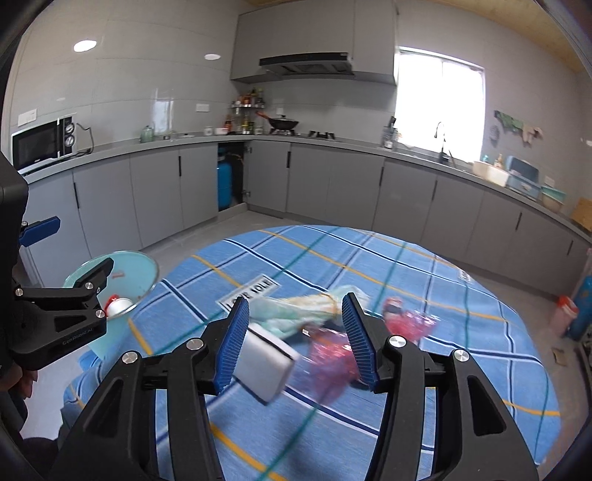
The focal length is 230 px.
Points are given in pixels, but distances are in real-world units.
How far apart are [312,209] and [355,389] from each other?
192.8 centimetres

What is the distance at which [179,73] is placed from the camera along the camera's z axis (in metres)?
1.550

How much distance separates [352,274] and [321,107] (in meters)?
2.357

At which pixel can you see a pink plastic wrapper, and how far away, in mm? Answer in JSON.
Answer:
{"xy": [333, 355], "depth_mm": 178}

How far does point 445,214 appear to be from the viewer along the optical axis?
150.6 cm

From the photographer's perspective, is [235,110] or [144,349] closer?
[144,349]

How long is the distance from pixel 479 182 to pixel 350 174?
1084mm

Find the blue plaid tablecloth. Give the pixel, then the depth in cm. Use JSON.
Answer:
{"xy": [407, 281], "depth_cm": 36.5}

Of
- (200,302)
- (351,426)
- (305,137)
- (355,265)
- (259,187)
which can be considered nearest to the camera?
(351,426)

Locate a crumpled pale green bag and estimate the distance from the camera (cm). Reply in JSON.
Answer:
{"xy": [296, 313], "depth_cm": 23.5}

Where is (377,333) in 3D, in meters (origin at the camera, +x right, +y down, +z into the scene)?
(0.033, 0.036, 0.081)

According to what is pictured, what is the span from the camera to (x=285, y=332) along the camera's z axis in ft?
0.759

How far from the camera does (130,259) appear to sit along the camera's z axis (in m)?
0.396

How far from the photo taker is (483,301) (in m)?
0.297

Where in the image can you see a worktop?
(355, 144)

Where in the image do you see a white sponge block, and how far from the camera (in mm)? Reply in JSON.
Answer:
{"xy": [265, 365], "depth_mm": 174}

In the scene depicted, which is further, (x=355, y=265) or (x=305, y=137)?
(x=305, y=137)

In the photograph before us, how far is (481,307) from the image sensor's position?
0.284 meters

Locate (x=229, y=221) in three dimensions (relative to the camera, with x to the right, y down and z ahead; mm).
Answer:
(-606, -210, 2122)

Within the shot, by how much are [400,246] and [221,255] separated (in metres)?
0.378

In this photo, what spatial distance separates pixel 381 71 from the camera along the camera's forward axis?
4.798 ft

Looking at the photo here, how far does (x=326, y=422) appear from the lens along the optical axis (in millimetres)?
157
